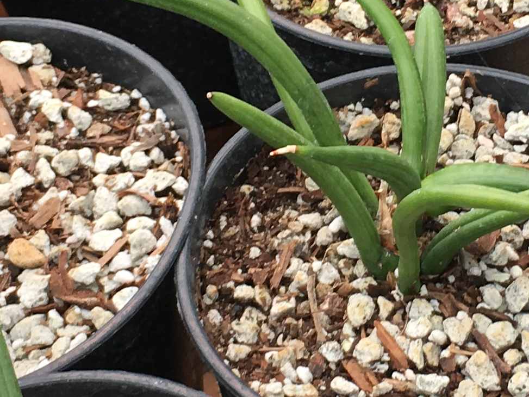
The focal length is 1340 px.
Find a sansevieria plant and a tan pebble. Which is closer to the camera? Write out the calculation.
Sansevieria plant: pixel (322, 125), depth ≈ 47.5 cm
Tan pebble: pixel (24, 254), depth ≈ 54.4 cm
Depths: 47.5 < 54.4
Closer: sansevieria plant
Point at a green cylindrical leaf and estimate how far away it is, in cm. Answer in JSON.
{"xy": [208, 17], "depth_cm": 44.2}
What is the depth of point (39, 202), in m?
0.565
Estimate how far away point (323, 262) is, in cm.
53.3
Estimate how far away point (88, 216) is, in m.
0.564
